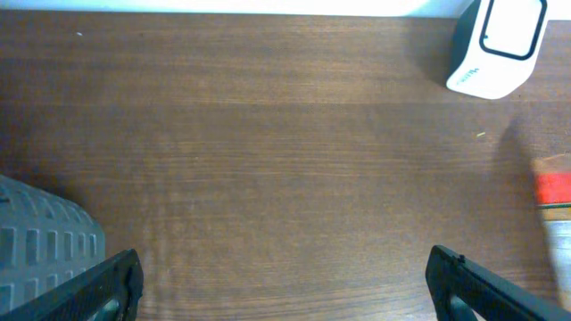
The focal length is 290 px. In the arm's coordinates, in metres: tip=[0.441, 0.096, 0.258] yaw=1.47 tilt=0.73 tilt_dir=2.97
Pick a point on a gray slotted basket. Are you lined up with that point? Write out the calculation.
Gray slotted basket: at (52, 236)
Where the gripper would land, going straight down: (272, 248)
Gap right in the image ≈ -0.179 m
Gap up in the image ≈ 0.010 m
Image right, in the arm's axes = (cos(yaw), sin(yaw)) = (cos(1.47), sin(1.47)) = (0.101, 0.995)
Image up, in the arm's axes = (-sin(yaw), cos(yaw)) = (-0.995, 0.101)
Move = gap right × image right + gap up × image up = -0.179 × (0.101, 0.995) + 0.010 × (-0.995, 0.101) = (-0.028, -0.177) m
Goal = tip + move = (0.441, 0.096) + (-0.028, -0.177) = (0.413, -0.081) m
Length of the move = √((-0.028)² + (-0.177)²) = 0.179 m
Lined up (within 0.02 m)? 0.179 ≥ 0.02, so no
